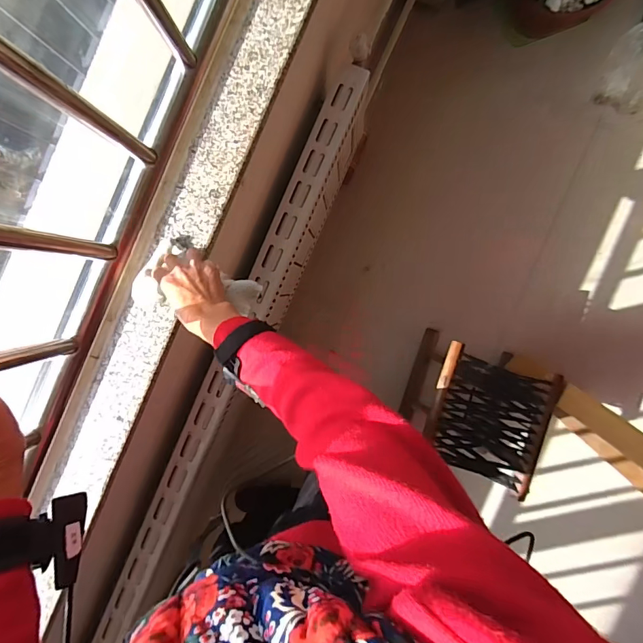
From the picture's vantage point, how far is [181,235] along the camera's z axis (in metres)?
0.584

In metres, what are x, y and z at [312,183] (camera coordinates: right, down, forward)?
(-0.020, -0.271, 0.779)

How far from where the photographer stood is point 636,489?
47.77 inches

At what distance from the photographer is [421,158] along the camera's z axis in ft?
4.536

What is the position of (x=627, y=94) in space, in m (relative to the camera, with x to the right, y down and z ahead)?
(0.802, -0.606, 1.099)

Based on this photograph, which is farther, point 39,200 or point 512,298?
point 512,298

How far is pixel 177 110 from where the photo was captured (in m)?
0.466

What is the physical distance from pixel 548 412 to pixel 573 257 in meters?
0.491

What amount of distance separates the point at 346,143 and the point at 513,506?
1.086 metres

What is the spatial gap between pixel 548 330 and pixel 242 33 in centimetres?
109.4

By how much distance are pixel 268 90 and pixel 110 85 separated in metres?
0.279

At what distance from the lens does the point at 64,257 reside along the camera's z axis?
0.714 m

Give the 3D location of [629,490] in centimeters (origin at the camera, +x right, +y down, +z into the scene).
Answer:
(81.0, 43.6, 122.3)

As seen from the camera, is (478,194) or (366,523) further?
(478,194)

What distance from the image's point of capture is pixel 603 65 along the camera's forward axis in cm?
108.8

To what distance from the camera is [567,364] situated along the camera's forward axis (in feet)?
4.004

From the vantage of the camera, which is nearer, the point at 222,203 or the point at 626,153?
the point at 222,203

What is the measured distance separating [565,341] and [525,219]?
0.367 metres

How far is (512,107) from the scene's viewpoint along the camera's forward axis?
1240mm

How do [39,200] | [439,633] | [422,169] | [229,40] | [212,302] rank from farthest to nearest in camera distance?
[422,169] > [39,200] > [229,40] > [212,302] > [439,633]

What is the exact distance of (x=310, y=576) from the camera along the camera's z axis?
327mm

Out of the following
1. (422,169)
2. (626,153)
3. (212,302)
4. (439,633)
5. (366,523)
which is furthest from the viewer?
(422,169)

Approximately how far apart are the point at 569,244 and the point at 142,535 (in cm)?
127.3
